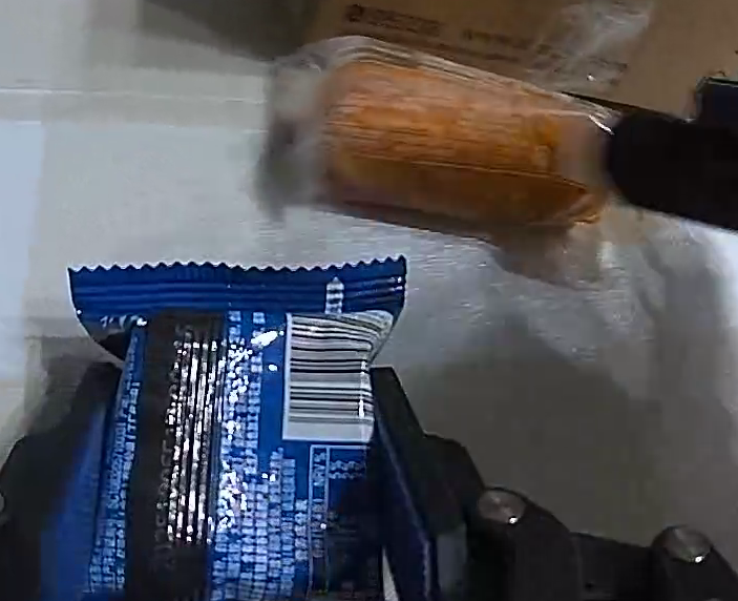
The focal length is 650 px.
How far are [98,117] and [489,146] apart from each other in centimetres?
9.6

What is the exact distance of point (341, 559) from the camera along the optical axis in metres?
0.089

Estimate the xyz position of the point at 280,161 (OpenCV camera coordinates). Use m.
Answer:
(-0.022, -0.035, 0.158)

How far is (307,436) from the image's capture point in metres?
0.098

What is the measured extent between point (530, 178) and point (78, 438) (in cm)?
11.1

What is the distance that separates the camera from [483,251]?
165mm

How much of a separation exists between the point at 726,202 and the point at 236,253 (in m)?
0.100

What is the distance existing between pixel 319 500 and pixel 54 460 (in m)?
0.039

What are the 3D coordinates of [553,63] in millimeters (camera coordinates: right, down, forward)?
(57, -68, 179)

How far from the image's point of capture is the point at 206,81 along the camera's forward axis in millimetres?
166

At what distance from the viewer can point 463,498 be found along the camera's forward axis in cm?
8.2

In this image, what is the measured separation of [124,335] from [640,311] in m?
0.137

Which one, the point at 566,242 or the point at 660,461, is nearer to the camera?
the point at 660,461

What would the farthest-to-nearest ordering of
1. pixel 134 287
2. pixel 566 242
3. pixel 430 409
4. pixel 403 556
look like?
pixel 566 242 > pixel 430 409 > pixel 134 287 > pixel 403 556

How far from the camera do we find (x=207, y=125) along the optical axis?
158mm

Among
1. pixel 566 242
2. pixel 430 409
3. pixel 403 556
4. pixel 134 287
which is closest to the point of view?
pixel 403 556

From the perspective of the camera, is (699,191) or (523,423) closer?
(699,191)

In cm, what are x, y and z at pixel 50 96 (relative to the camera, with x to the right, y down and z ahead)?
(-8.1, -5.2, 14.6)

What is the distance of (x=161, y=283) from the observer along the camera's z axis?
0.106 metres

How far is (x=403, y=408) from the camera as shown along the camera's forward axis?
102mm

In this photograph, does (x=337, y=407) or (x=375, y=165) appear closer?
(x=337, y=407)

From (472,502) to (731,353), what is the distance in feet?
0.458

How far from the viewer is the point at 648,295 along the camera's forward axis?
0.586ft
